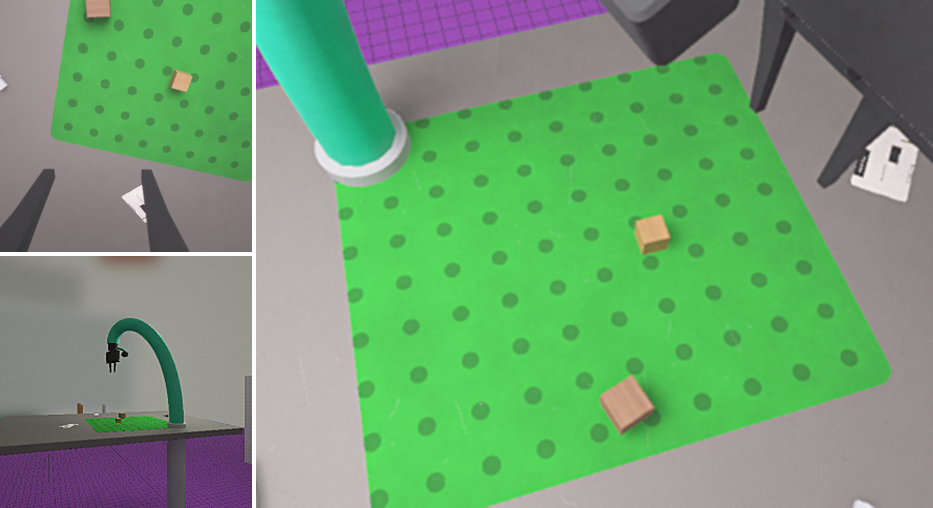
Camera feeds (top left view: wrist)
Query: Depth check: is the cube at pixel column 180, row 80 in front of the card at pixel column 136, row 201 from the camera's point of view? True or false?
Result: true
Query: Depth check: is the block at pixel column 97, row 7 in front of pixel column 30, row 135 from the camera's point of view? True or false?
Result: true
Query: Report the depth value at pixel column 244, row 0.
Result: 33.5 cm
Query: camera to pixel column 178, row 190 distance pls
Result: 47.2 cm
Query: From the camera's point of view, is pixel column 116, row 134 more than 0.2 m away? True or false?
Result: true
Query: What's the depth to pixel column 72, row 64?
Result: 36.7 cm
